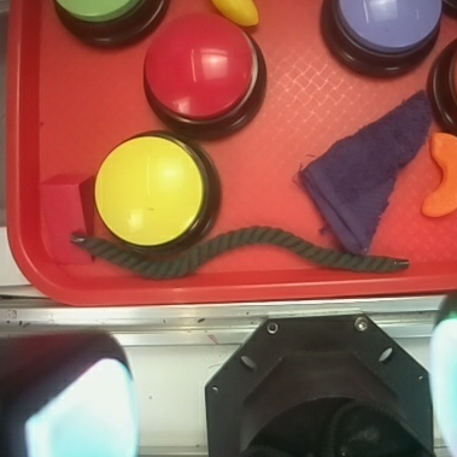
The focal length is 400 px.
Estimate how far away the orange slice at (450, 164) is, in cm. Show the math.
True span ~ 5.6 cm
Edges: (445, 215), (454, 136)
Apparent span = sqrt((454 - 445)**2 + (215 - 136)**2) = 80 px
Distance from the camera = focal length * true span / apparent span = 400 * 5.6 / 80 = 28.0 cm
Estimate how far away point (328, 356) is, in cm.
25.1
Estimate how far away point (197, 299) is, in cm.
27.2
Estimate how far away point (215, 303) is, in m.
0.28
